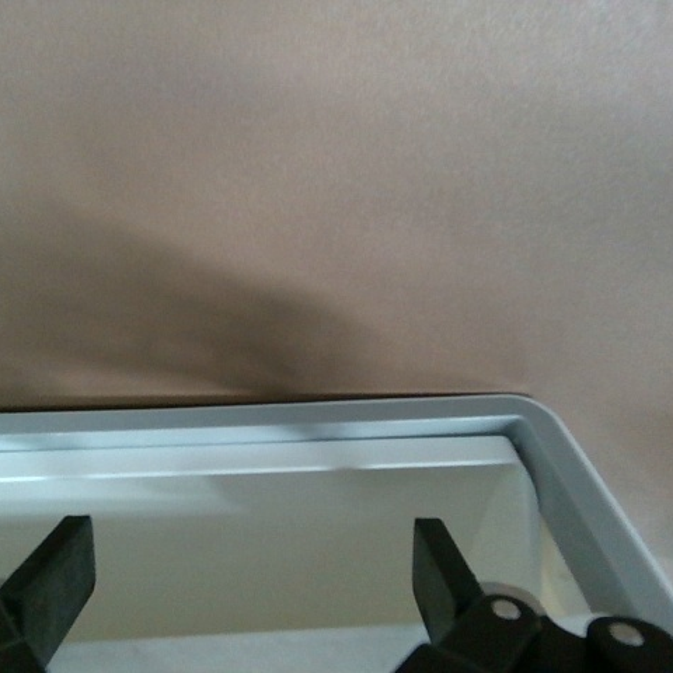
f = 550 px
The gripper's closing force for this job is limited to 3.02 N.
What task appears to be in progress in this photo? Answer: Reaching into a container
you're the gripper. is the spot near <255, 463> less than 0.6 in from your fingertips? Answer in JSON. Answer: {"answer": false}
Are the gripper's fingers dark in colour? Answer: Yes, they are black.
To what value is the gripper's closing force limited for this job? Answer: The closing force is limited to 3.02 N.
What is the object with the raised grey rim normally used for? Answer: It is normally used for holding or storing items.
